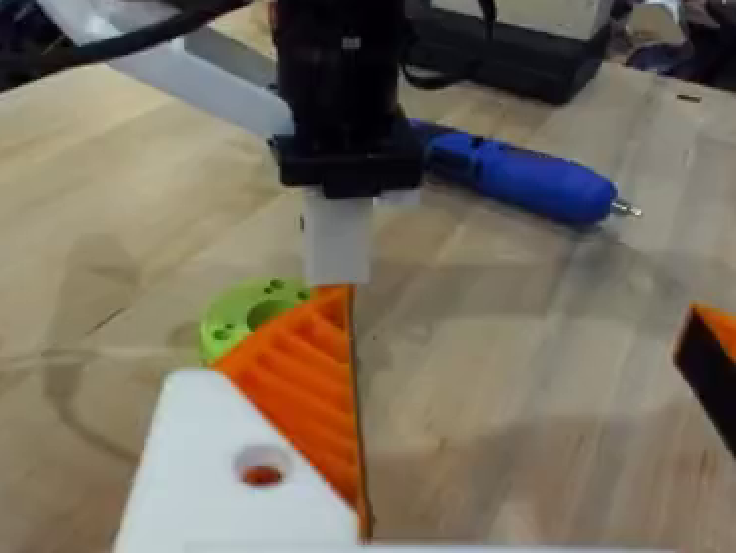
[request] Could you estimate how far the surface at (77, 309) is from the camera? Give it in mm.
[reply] I'd estimate 434 mm.
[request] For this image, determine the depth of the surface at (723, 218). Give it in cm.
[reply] Approximately 61.7 cm.
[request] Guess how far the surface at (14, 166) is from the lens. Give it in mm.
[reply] Close to 567 mm.
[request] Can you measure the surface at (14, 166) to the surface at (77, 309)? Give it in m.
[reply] It comes to 0.200 m.
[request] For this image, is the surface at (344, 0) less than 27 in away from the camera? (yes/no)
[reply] Yes
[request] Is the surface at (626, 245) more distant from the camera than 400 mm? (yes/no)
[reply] Yes
